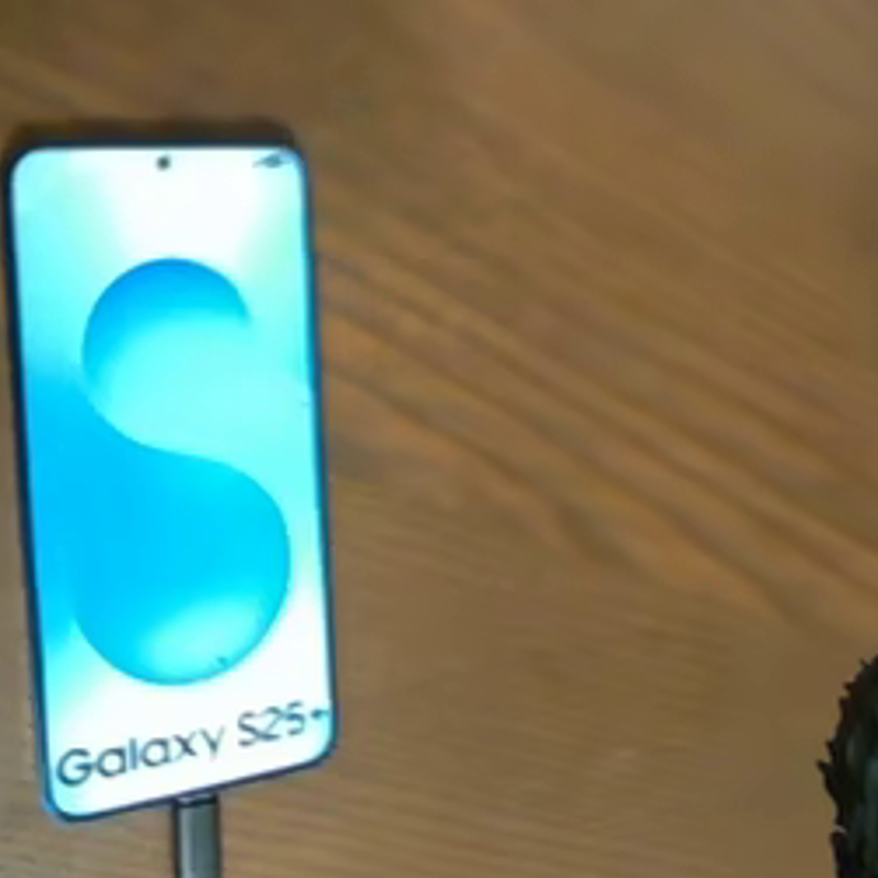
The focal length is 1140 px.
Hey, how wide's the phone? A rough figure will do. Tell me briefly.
Looks like 7 centimeters.

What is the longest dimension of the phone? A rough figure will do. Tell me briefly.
About 16 centimeters.

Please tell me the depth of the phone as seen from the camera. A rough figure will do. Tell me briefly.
Looks like 27 centimeters.

